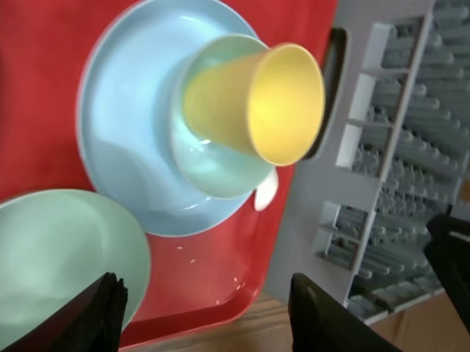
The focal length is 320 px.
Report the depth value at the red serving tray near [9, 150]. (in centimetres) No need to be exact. 19
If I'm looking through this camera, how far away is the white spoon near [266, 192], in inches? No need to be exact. 13
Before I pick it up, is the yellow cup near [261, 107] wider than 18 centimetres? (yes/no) no
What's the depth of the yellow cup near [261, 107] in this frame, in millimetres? 256
